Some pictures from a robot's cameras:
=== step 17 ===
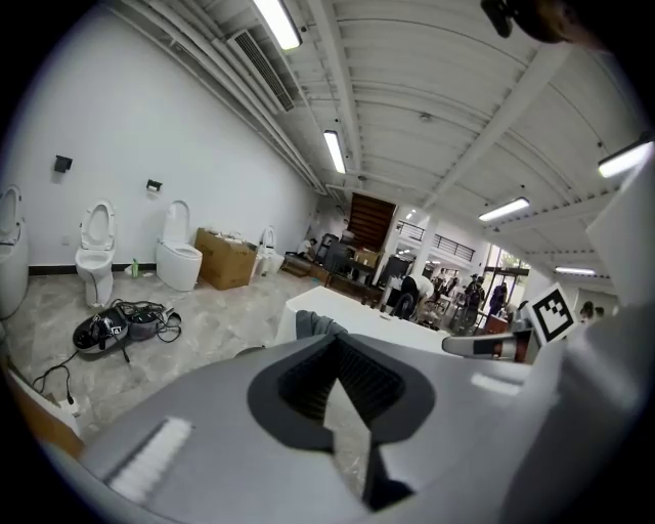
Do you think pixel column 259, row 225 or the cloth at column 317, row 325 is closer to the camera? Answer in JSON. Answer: {"answer": "cloth at column 317, row 325"}
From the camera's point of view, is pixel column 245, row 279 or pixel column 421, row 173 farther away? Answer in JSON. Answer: {"answer": "pixel column 421, row 173"}
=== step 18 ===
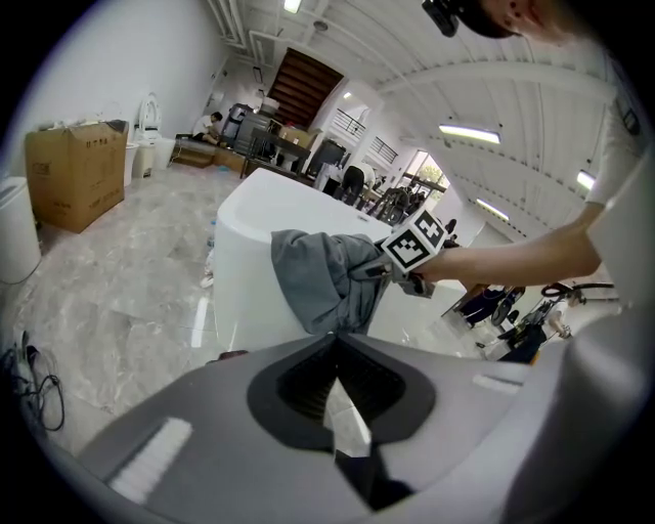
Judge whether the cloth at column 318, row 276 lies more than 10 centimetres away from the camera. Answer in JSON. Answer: {"answer": true}
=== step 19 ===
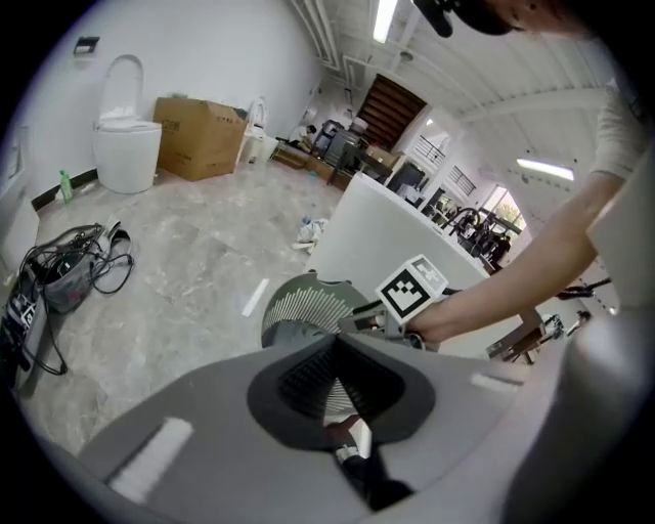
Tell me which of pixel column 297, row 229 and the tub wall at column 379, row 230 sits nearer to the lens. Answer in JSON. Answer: {"answer": "tub wall at column 379, row 230"}
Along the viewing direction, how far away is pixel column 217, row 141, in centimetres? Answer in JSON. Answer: {"answer_cm": 91}
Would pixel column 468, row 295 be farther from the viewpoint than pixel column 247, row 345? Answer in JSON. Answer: {"answer": false}
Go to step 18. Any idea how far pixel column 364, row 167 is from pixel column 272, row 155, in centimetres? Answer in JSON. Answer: {"answer_cm": 175}
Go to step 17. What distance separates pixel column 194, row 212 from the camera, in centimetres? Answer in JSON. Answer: {"answer_cm": 169}
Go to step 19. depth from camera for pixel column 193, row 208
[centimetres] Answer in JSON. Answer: {"answer_cm": 76}
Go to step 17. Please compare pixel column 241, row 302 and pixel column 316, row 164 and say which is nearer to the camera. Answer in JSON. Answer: {"answer": "pixel column 241, row 302"}
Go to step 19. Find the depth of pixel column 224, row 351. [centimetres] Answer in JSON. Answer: {"answer_cm": 41}
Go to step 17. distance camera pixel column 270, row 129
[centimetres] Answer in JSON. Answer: {"answer_cm": 190}
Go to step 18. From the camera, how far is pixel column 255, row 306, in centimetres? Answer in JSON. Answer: {"answer_cm": 35}
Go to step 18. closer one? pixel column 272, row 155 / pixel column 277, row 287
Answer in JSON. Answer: {"answer": "pixel column 277, row 287"}
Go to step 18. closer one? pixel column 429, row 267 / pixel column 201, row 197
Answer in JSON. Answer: {"answer": "pixel column 429, row 267"}
